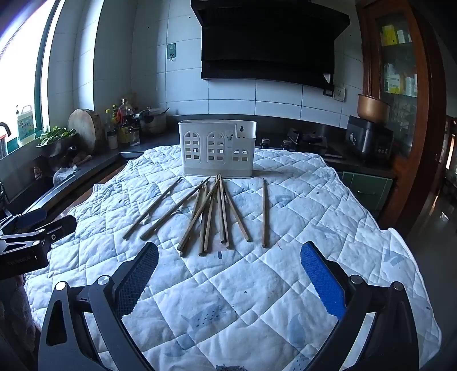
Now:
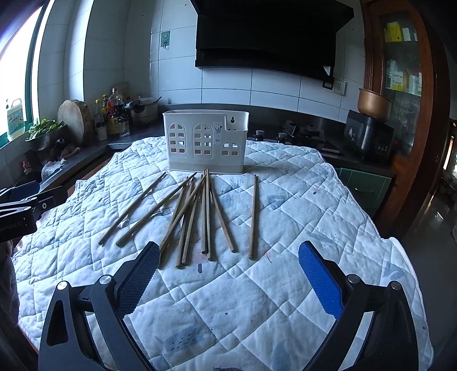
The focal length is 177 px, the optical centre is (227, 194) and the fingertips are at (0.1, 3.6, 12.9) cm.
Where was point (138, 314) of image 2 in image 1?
[164, 297]
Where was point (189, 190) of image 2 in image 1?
[204, 192]
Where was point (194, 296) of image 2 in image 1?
[216, 279]
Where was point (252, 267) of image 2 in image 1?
[266, 253]
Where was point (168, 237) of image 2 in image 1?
[190, 230]
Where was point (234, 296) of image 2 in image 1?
[251, 277]
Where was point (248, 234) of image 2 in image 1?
[260, 227]
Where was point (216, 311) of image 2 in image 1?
[236, 290]
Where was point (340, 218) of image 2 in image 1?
[342, 213]
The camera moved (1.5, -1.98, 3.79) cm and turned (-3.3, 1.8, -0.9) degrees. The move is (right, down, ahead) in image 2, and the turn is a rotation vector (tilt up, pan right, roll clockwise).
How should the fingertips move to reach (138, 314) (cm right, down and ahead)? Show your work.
Same point in image 1: (164, 297)
Lens distortion: too large to triangulate
Depth ≈ 13.9 cm
Right of the camera ≈ -9.7 cm
Down from the camera ≈ 13.0 cm
From the fingertips = (right, down, depth) − fingertips = (-9.7, 13.0, 13.9) − (0.1, 3.6, 12.9) = (-9.8, 9.4, 1.0) cm
Would closing now pinch that exact spot? no
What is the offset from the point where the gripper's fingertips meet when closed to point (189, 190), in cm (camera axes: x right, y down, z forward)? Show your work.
Same point in image 1: (204, 192)
Lens distortion: small
Without the rotation = (204, 192) rotated by (3.3, -1.8, 0.9) degrees = (198, 181)
Shift in x = 198 − 189 = 9 px, too small to triangulate
Depth ≈ 34.3 cm
Right of the camera ≈ -7.6 cm
Down from the camera ≈ -0.8 cm
From the fingertips = (right, down, depth) − fingertips = (-7.6, -0.8, 34.3) − (0.1, 3.6, 12.9) = (-7.7, -4.4, 21.4) cm
Would closing now pinch that exact spot? no
